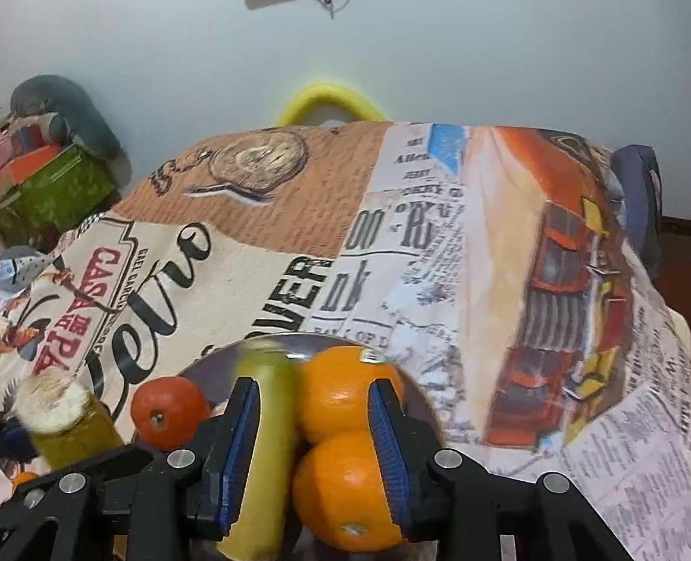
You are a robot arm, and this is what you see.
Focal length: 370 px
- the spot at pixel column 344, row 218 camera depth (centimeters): 38.4
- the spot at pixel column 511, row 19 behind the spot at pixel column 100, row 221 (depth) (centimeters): 43.5
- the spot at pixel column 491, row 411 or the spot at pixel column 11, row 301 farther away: spot at pixel column 11, row 301
